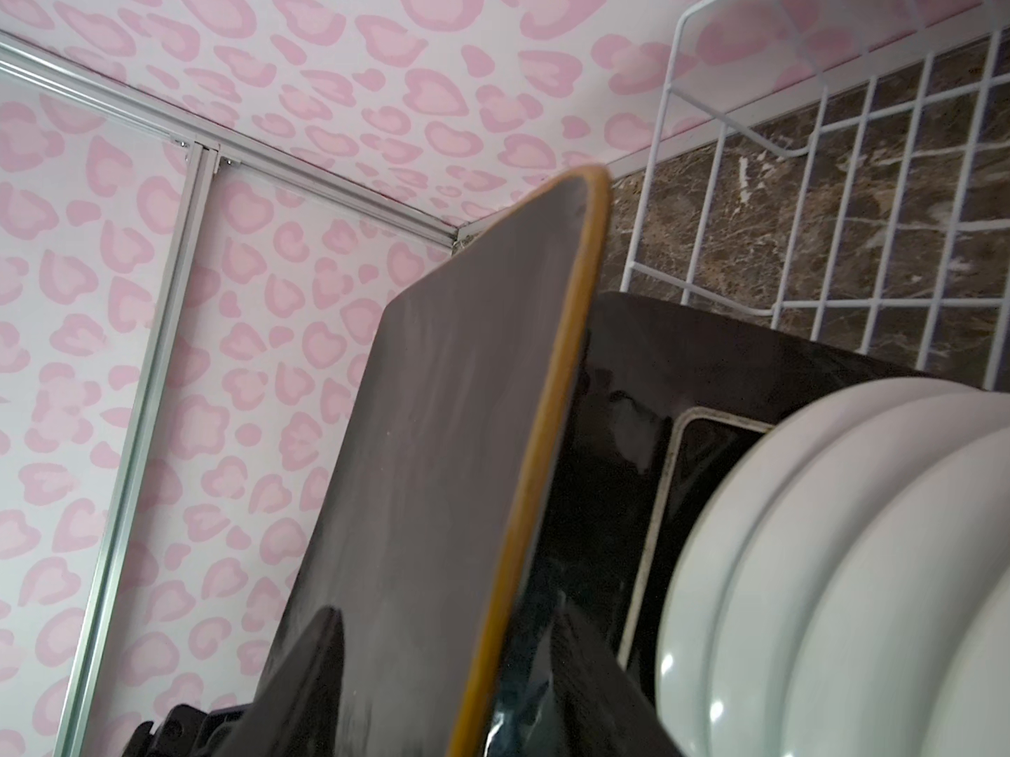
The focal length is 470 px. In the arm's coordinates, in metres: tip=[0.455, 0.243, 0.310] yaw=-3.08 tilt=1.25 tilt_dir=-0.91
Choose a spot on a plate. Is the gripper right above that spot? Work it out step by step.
Plate: pixel (879, 456)
Spot straight below the gripper: (762, 622)
Offset right in the image ~ 0.036 m
Offset up in the image ~ 0.046 m
Image right, in the arm's axes = (cos(yaw), sin(yaw)) = (cos(-3.08), sin(-3.08)) = (-0.998, -0.062)
Image up, in the arm's axes = (-sin(yaw), cos(yaw)) = (0.062, -0.998)
Move = offset right * image right + offset up * image up = 0.036 * (-0.998, -0.062) + 0.046 * (0.062, -0.998) = (-0.033, -0.048) m
Target = tip + move = (0.455, 0.243) + (-0.033, -0.048) = (0.422, 0.195) m
Distance to move = sqrt((-0.033)**2 + (-0.048)**2) = 0.058 m
Lined up (within 0.02 m)? 0.058 >= 0.02, so no
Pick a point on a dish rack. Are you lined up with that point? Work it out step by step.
Dish rack: pixel (982, 283)
Spot straight below the gripper: (762, 622)
Offset right in the image ~ 0.058 m
Offset up in the image ~ 0.150 m
Image right, in the arm's axes = (cos(yaw), sin(yaw)) = (cos(-3.08), sin(-3.08)) = (-0.998, -0.062)
Image up, in the arm's axes = (-sin(yaw), cos(yaw)) = (0.062, -0.998)
Move = offset right * image right + offset up * image up = 0.058 * (-0.998, -0.062) + 0.150 * (0.062, -0.998) = (-0.049, -0.153) m
Target = tip + move = (0.455, 0.243) + (-0.049, -0.153) = (0.406, 0.090) m
Distance to move = sqrt((-0.049)**2 + (-0.153)**2) = 0.161 m
Lined up (within 0.02 m)? 0.161 >= 0.02, so no
